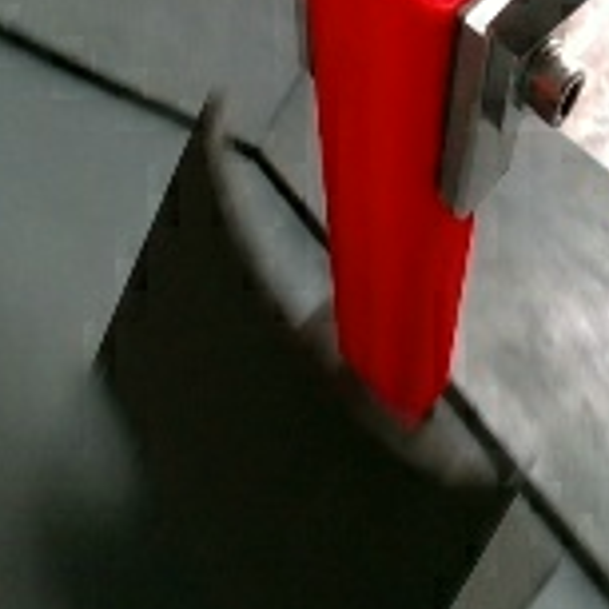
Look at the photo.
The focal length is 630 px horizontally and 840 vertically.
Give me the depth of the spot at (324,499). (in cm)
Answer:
About 14.5 centimeters.
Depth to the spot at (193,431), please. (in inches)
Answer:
About 6.9 inches.
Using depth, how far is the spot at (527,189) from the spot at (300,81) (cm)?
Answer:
About 20.2 centimeters.
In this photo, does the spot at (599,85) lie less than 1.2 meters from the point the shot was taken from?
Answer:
Yes.
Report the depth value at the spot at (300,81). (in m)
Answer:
About 0.524 meters.
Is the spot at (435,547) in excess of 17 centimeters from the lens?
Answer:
No.
